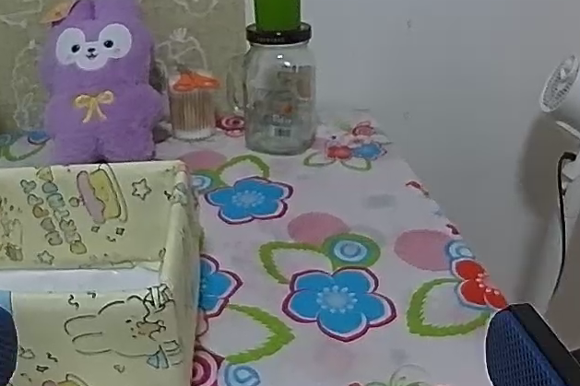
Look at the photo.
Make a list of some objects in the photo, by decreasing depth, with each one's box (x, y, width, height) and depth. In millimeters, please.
- small clear plastic container: [168, 70, 53, 71]; 666 mm
- clear glass jar: [231, 24, 86, 131]; 619 mm

